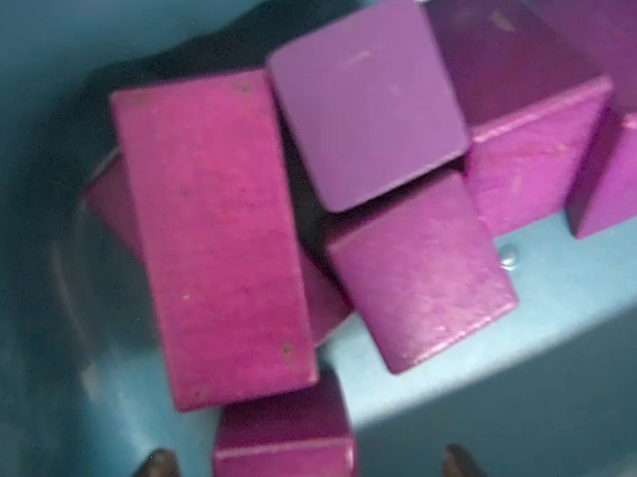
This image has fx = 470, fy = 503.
Q1. How broad is the purple brick seen at (x=364, y=92) in m? Digits only.
A1. 0.028

Q2. How far away from the viewer does the purple brick seen at (x=364, y=92) sit in m? Digits only.
A2. 0.080

